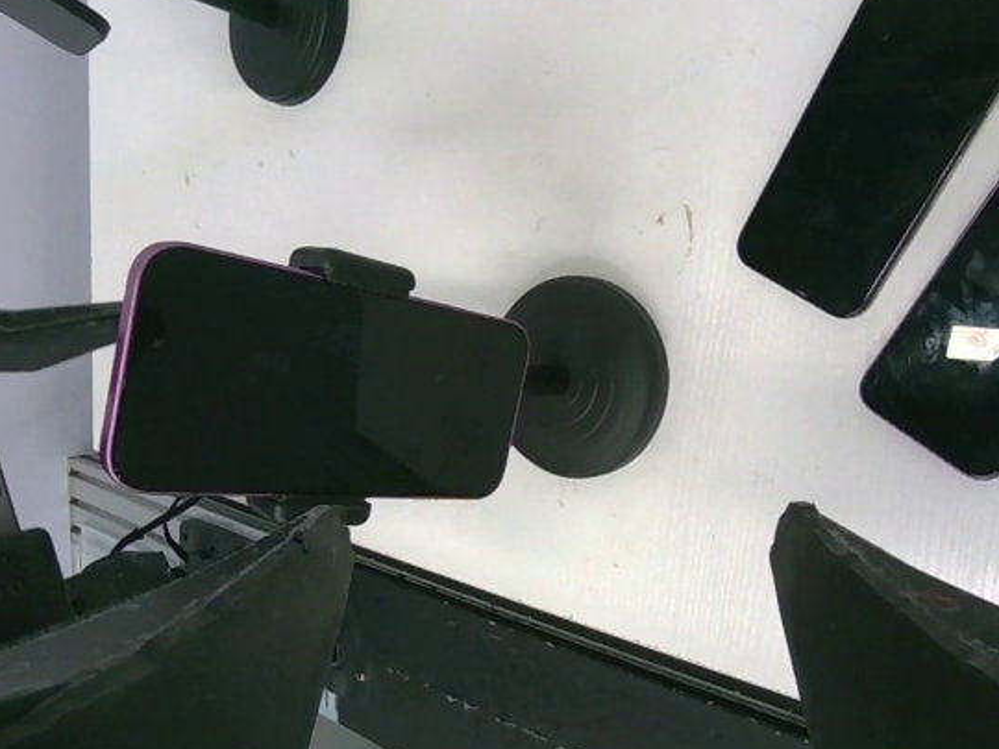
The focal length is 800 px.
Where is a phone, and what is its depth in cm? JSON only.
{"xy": [944, 26], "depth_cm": 32.9}
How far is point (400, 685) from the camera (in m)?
0.554
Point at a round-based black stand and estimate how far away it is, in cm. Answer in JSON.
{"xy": [596, 389], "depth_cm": 43.6}
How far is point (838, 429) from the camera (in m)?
0.375
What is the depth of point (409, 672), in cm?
54.8
